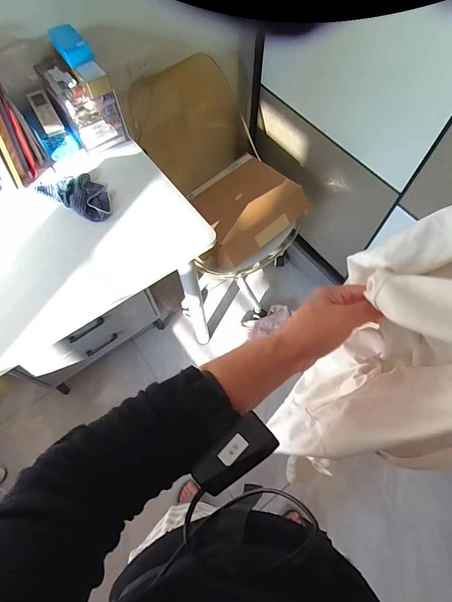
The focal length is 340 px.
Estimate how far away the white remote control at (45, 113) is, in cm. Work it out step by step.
Edges: (34, 91), (57, 135)
Physical span across the line of sight ≈ 12.2 cm
Span in pixels = sqrt((57 - 34)^2 + (135 - 91)^2) = 50 px
Distance = focal length * physical span / span in pixels = 340 * 12.2 / 50 = 83.0 cm
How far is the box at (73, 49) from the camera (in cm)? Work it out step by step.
Edges: (55, 26), (85, 63)
Physical span across the line of sight ≈ 10.4 cm
Span in pixels = sqrt((85 - 55)^2 + (63 - 26)^2) = 48 px
Distance = focal length * physical span / span in pixels = 340 * 10.4 / 48 = 73.7 cm
